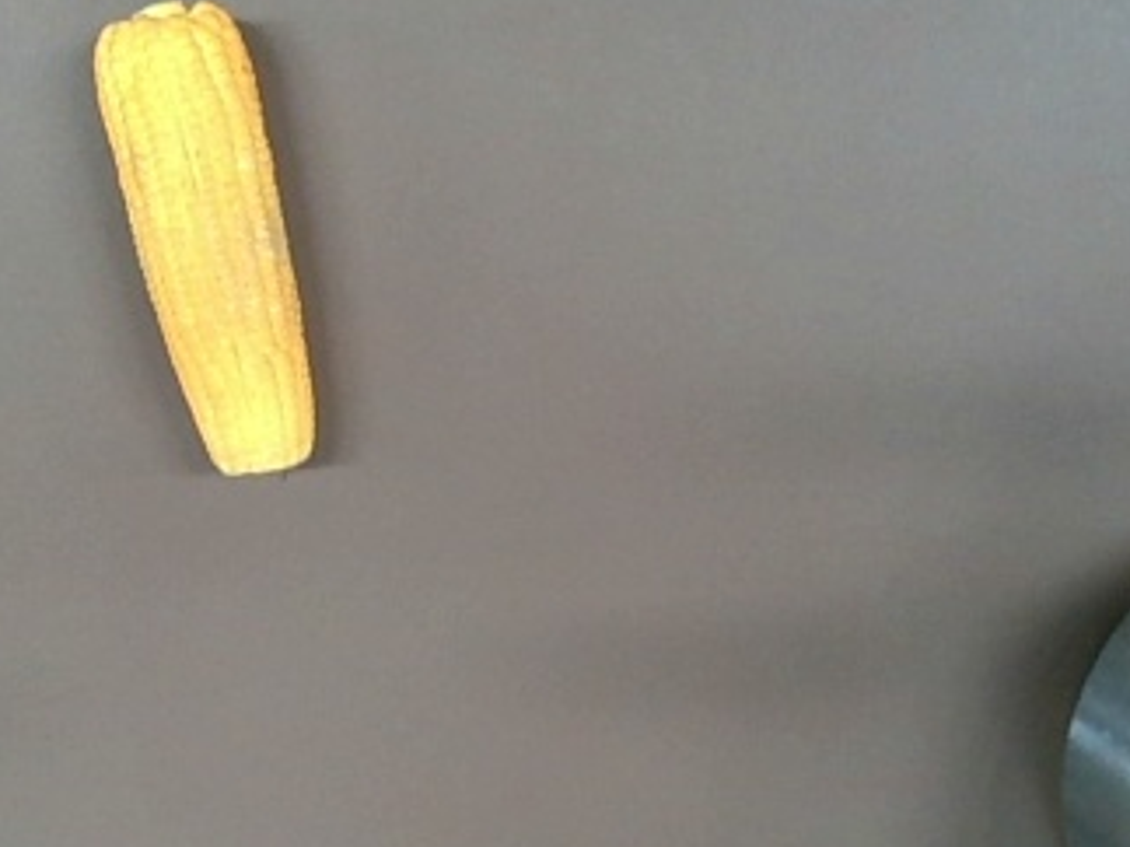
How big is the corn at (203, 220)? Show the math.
Actual size ≈ 15.3 cm
Edges: (160, 4), (253, 471)
Apparent size = √((253 - 160)² + (471 - 4)²) = 476 px
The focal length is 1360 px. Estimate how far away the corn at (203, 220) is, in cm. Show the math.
Distance from the camera = focal length · actual size / apparent size = 1360 · 15.3 / 476 = 43.7 cm
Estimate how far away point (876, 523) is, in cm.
51.0
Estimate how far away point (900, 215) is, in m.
0.47
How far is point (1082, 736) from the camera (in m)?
0.52
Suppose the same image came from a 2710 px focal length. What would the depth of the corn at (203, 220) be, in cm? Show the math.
Distance from the camera = focal length · actual size / apparent size = 2710 · 15.3 / 476 = 87.1 cm
